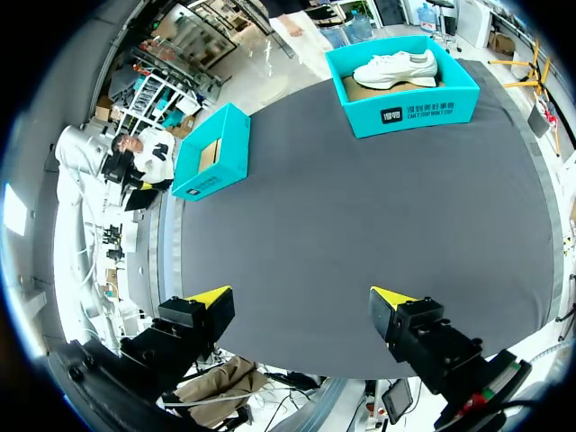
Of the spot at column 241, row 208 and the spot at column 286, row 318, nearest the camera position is the spot at column 286, row 318.
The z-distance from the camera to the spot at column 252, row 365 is 1295 millimetres.
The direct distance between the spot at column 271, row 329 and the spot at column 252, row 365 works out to 1301 millimetres.
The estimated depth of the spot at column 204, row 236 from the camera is 721 millimetres.
